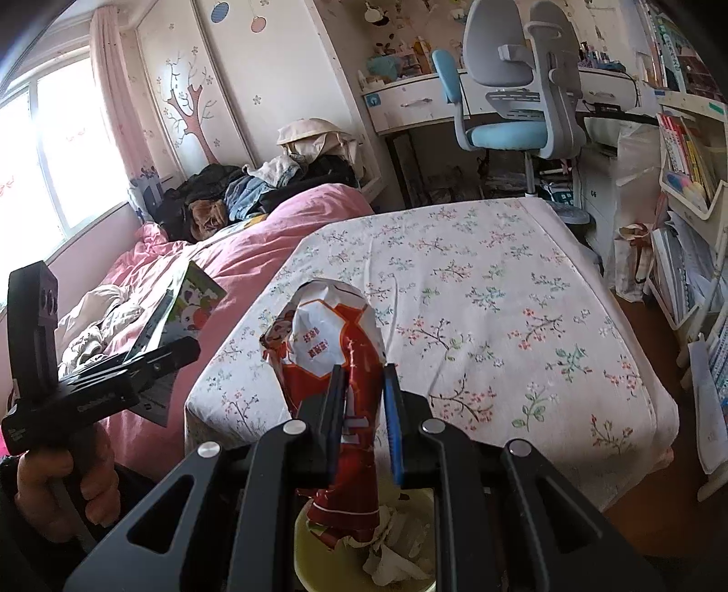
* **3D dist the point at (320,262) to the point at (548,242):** 0.376 meters
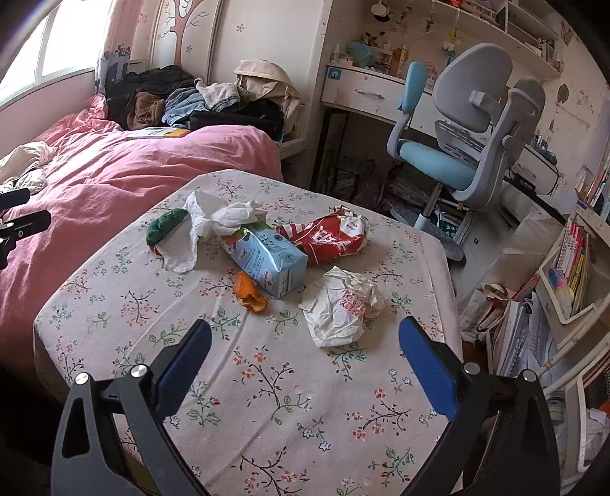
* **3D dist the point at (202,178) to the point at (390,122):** 0.815 meters
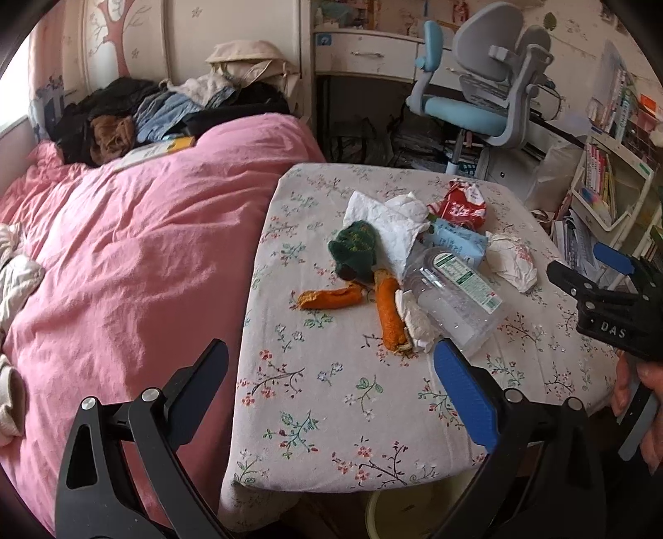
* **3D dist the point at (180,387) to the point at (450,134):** 1.675 meters
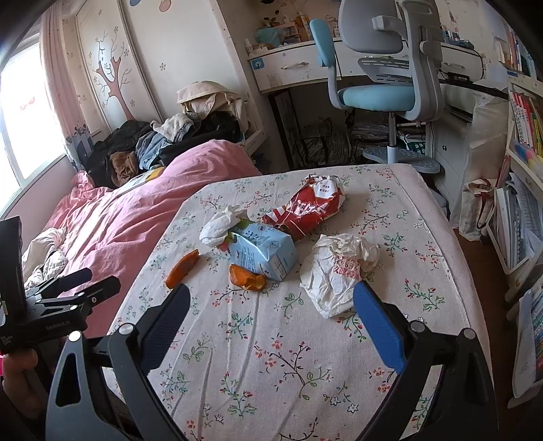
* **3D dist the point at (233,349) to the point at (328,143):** 1.250 meters
